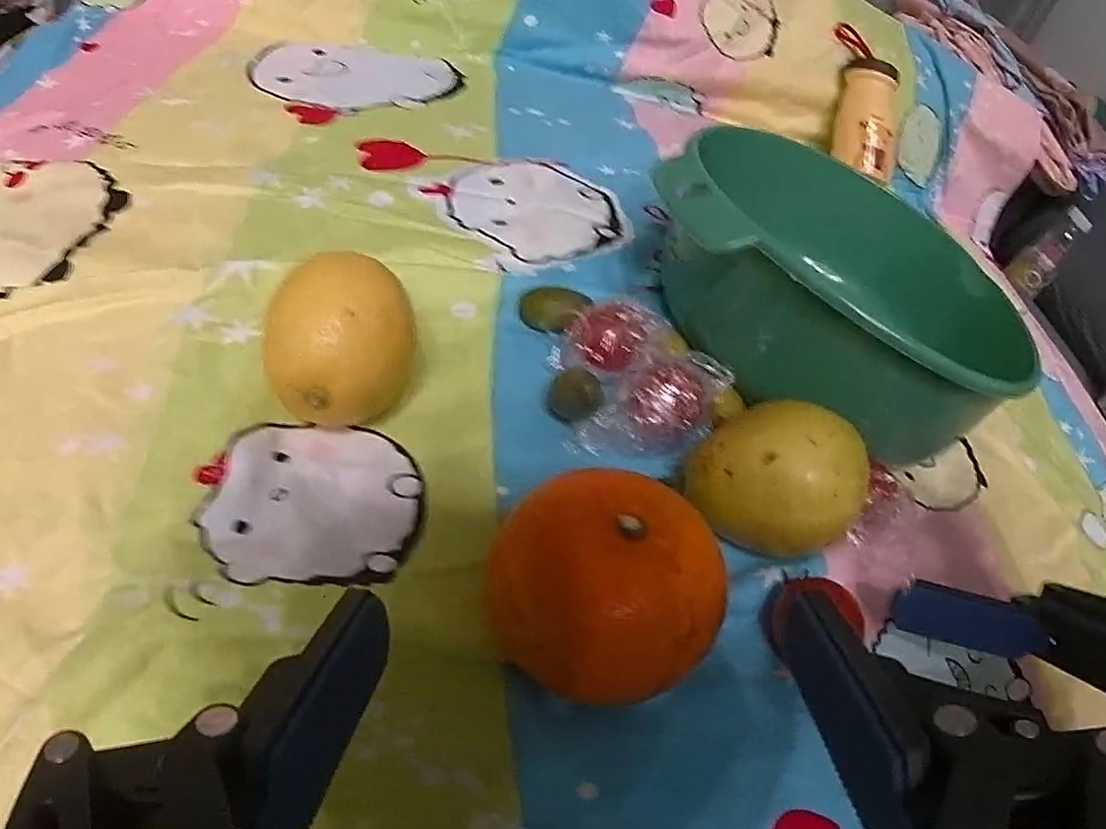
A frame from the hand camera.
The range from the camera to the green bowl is 19.1 cm.
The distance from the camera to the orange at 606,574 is 13.4 cm.
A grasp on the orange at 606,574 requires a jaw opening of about 6.0 cm.
